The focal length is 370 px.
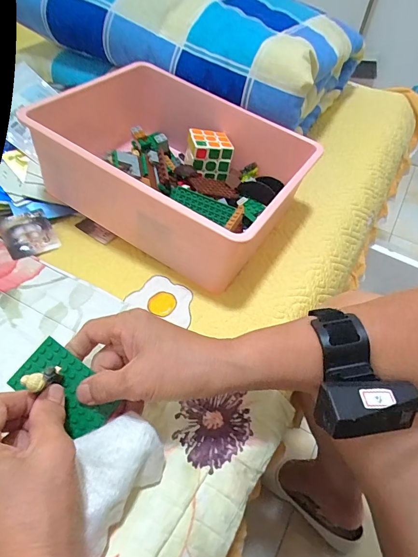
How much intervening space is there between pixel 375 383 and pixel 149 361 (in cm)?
16.0

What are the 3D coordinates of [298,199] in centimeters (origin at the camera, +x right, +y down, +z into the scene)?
(13.8, -12.2, 57.3)

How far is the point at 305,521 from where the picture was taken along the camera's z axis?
684 millimetres

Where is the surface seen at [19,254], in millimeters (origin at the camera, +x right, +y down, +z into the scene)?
(-230, -30, 452)

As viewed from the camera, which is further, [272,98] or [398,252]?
[398,252]

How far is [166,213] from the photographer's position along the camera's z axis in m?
0.391

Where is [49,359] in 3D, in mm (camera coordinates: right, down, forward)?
(-129, 66, 302)

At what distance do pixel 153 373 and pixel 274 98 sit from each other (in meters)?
0.427

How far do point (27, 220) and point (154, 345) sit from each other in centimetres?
30.7

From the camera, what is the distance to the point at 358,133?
71.7 centimetres

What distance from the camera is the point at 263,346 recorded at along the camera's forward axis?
277 millimetres

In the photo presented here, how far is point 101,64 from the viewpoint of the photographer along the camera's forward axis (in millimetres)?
619

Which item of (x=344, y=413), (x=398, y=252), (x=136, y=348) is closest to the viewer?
(x=344, y=413)

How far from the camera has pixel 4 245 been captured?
459 mm

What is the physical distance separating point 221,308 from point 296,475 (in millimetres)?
431

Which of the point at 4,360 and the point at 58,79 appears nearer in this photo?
the point at 4,360

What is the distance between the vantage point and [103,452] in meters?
0.268

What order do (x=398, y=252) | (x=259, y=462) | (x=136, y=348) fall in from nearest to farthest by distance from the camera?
1. (x=136, y=348)
2. (x=259, y=462)
3. (x=398, y=252)

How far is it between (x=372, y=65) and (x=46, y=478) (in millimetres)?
1859

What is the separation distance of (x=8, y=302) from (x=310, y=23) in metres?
0.610

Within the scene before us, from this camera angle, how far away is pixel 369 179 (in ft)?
2.113

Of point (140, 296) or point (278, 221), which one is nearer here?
point (140, 296)

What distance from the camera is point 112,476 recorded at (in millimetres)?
264
